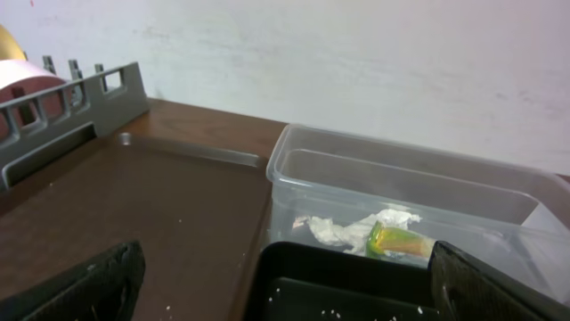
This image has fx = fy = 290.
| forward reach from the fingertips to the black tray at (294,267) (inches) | 5.5 |
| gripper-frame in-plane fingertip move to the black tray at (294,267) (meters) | right 0.011, down 0.139 |
